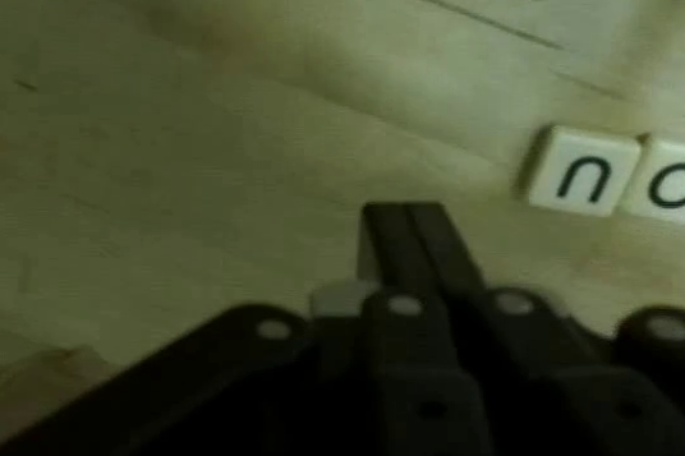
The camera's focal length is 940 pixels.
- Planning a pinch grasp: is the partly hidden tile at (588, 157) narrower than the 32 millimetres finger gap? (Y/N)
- Y
